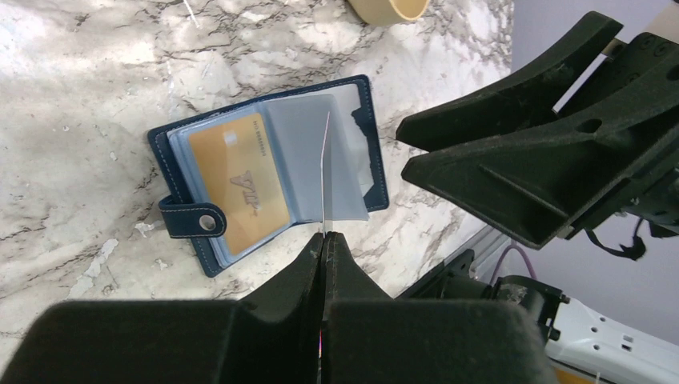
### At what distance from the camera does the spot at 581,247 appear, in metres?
The depth is 0.644 m.

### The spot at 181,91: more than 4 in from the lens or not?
Yes.

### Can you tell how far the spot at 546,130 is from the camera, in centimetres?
I'd estimate 15.5 cm.

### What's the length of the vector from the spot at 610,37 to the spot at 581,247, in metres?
Close to 0.589 m.

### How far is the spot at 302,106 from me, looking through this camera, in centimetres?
That's 23.4 cm.

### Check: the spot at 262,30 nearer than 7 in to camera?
No.

